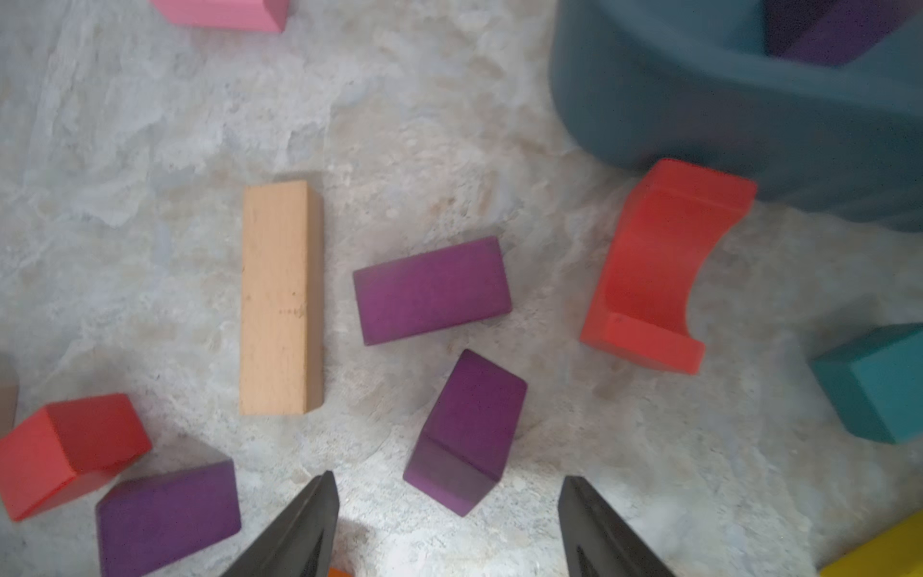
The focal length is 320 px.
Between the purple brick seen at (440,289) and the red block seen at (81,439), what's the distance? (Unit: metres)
about 0.150 m
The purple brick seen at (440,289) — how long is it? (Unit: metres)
about 0.059 m
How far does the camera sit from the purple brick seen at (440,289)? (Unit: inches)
about 4.9 in
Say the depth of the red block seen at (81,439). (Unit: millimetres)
about 125 mm
